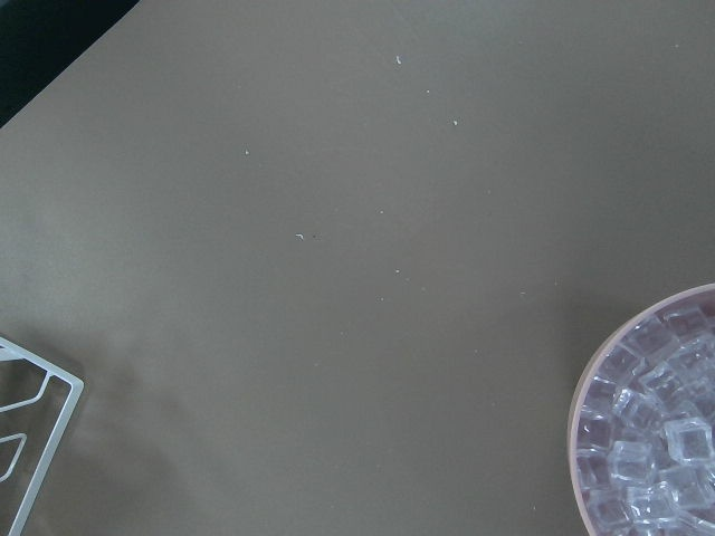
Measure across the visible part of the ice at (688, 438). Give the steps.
Actual size ≈ 2.7 cm
Opposite edges: (686, 419), (692, 463)
Size in pixels = √((692 − 686)² + (463 − 419)²) = 44 px
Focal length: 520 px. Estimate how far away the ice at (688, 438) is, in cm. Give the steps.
Depth = focal length × actual size / size in pixels = 520 × 2.7 / 44 = 31.9 cm
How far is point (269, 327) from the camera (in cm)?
42.4
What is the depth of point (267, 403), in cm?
41.9
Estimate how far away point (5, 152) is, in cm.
47.3
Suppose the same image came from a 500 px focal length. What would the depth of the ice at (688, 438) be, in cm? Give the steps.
Depth = focal length × actual size / size in pixels = 500 × 2.7 / 44 = 30.7 cm
